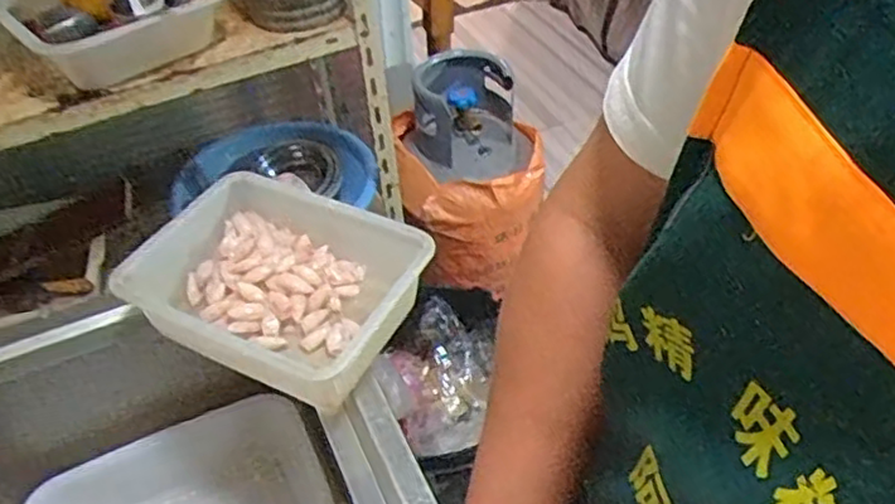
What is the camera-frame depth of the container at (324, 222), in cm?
79.1
